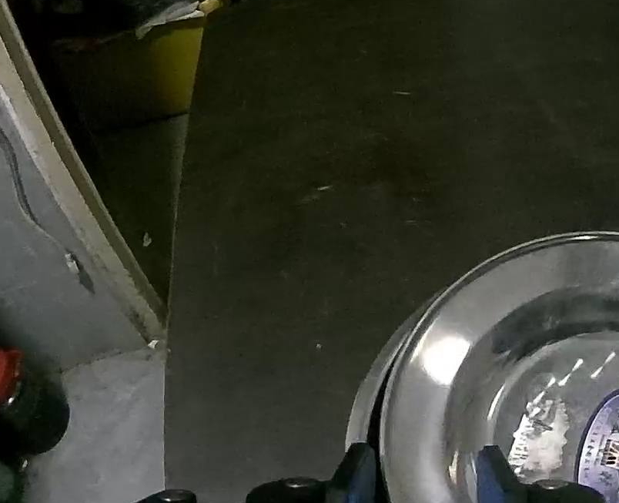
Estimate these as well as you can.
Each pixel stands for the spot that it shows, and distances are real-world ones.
est. distance the spot at 276,23 to the spot at 32,484: 1074 millimetres
depth to the spot at 32,484: 1073 millimetres
the spot at 573,11 depth (from camera): 409 millimetres
measured depth of the spot at 276,23: 470 millimetres
excess range of the spot at 66,469 relative to the spot at 592,107: 767 millimetres
